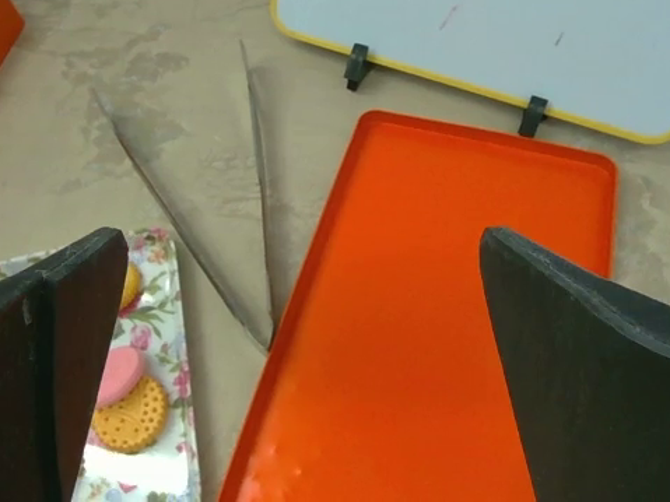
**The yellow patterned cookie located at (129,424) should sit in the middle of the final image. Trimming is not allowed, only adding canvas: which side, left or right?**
left

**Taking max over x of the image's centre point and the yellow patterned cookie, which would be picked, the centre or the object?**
the centre

